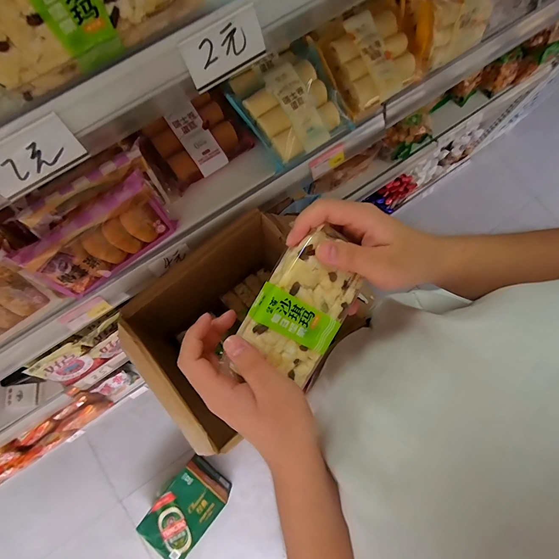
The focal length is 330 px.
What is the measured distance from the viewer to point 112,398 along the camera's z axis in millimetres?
1242

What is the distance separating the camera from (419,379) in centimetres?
27.4

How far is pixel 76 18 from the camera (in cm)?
19.5

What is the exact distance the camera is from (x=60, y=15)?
0.618 ft

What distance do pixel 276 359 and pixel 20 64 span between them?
0.895 ft

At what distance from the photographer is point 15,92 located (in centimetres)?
21.6

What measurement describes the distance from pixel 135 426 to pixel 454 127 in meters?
1.602

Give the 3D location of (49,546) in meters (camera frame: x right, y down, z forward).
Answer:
(-0.899, 1.043, 1.275)

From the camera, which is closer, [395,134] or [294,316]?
[294,316]

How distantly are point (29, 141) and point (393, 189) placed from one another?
128.3 cm

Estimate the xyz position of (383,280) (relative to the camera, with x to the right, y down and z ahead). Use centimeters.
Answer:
(9.0, 0.1, 28.2)

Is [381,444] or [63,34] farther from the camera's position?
[381,444]

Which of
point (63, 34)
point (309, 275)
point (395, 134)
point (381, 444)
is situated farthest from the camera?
point (395, 134)

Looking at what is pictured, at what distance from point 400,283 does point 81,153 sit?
0.280 m

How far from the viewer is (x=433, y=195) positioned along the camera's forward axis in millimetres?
1616

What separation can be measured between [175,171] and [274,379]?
1.274 ft

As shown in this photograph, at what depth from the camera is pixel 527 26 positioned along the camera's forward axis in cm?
62.9

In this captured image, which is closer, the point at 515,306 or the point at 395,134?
the point at 515,306

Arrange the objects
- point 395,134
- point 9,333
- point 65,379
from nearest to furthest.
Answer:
point 9,333 → point 65,379 → point 395,134

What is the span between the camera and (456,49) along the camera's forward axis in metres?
0.559

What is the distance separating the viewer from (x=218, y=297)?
0.716 m

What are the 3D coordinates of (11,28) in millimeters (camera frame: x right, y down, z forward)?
(-148, -139, 180)

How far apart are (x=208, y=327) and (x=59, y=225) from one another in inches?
11.60
